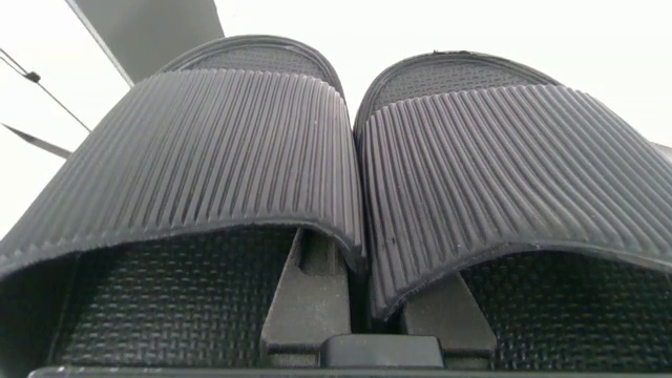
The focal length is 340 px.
How far off is pixel (231,24) from whoever took this picture (inches)? Return JSON. Answer: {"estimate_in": 24}
Please report the distance between the lens and pixel (195,24). Measure in inches. Return JSON. Answer: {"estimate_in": 22}
